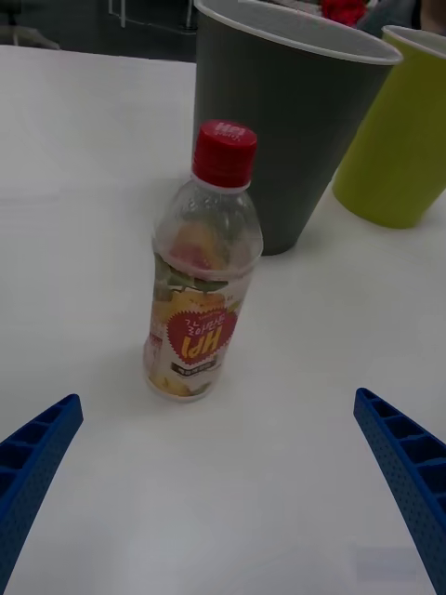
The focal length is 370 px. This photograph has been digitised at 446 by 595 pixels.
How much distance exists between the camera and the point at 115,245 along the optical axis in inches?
16.56

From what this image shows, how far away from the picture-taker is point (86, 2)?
172.12 inches

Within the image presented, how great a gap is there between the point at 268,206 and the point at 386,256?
8.70 inches

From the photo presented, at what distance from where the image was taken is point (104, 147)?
0.571m

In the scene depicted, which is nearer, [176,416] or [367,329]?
[176,416]

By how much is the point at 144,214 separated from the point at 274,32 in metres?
0.268

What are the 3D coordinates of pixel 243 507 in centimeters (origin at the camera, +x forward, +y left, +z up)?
(26.0, -1.6, -14.9)

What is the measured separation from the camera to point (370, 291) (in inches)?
17.91

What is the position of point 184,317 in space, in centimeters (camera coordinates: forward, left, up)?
(23.3, 2.4, -1.2)

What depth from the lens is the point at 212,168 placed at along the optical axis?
0.181m

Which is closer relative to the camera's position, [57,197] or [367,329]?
[367,329]

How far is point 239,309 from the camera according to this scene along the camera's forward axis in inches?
9.94

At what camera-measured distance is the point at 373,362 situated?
14.78 inches

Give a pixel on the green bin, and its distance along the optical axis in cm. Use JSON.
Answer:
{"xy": [395, 140], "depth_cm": 49.3}

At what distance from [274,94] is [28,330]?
0.299m

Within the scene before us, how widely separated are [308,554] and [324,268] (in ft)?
1.043

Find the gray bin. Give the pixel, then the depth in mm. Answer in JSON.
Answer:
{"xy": [283, 116], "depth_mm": 327}

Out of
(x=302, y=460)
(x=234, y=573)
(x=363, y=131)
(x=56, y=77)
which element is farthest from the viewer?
(x=56, y=77)

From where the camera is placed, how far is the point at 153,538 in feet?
0.781

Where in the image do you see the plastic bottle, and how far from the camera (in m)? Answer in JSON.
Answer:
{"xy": [201, 271], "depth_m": 0.204}
